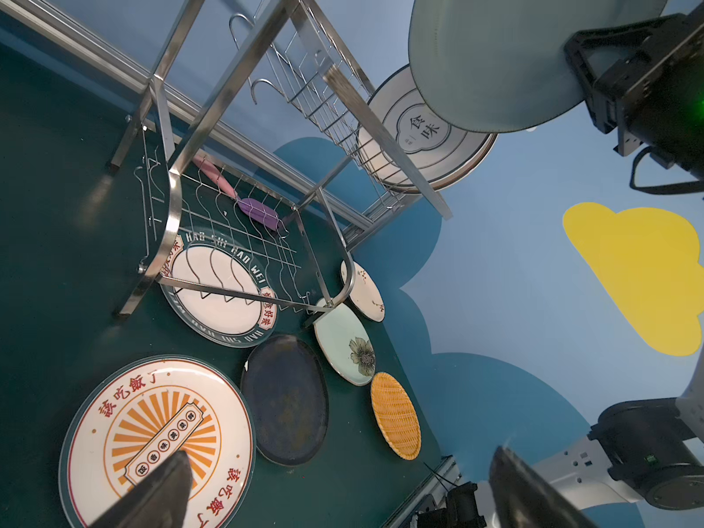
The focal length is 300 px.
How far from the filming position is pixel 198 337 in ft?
1.242

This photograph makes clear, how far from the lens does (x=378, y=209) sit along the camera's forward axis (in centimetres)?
102.0

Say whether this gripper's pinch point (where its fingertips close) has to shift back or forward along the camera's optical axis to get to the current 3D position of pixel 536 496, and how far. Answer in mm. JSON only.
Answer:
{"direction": "back", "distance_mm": 21}

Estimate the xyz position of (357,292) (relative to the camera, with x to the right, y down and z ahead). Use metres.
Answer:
(0.013, 0.081, 0.835)

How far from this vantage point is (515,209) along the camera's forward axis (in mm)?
825

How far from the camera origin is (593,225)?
73.5cm

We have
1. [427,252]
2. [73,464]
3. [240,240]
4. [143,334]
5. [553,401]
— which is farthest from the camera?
[427,252]

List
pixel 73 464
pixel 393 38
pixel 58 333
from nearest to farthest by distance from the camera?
pixel 73 464 → pixel 58 333 → pixel 393 38

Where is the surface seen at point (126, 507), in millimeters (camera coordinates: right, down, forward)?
(-49, 49, 57)

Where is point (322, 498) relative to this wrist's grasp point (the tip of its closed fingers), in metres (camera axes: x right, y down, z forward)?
(-0.038, 0.253, 0.305)

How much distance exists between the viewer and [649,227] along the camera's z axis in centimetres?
68.6

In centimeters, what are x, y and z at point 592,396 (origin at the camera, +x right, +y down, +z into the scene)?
(54.9, 28.5, 67.7)

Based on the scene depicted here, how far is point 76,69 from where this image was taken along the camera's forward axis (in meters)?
0.447

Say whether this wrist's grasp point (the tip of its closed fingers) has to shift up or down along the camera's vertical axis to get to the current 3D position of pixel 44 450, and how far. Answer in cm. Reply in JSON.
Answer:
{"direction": "down", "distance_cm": 8.1}

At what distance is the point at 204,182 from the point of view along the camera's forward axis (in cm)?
55.9

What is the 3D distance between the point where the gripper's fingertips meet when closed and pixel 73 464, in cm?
27.4

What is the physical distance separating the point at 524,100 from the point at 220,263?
441mm

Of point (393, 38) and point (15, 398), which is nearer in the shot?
point (15, 398)

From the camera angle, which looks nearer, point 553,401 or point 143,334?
point 143,334

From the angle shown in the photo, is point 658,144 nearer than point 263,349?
Yes

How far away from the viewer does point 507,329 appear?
31.04 inches

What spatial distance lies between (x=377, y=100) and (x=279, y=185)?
1.065 ft

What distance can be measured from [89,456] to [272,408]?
209 millimetres

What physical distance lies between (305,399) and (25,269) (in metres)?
0.365

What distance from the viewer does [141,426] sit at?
0.272 meters

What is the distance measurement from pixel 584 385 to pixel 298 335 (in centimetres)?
67.0

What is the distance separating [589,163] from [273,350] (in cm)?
83.8
